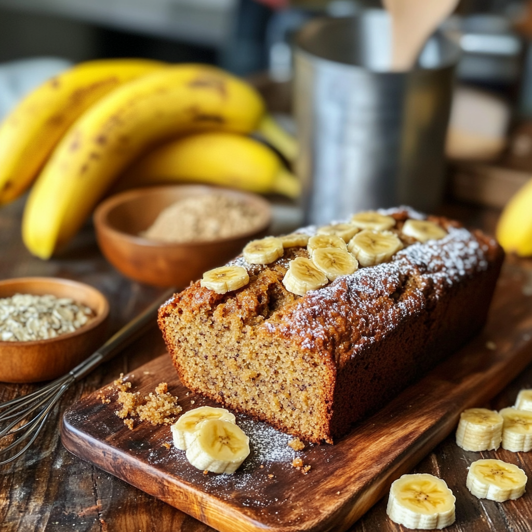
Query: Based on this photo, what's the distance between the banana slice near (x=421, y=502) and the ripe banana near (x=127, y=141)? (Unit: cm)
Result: 35.8
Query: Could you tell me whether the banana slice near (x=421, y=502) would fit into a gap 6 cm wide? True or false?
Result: true
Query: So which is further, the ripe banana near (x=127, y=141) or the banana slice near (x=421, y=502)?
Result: ripe banana
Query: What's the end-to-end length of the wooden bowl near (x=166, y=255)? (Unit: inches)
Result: 4.3
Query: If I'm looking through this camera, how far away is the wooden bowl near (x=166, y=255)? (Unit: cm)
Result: 67.2
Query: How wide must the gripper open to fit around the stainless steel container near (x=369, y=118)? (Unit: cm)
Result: 13.3
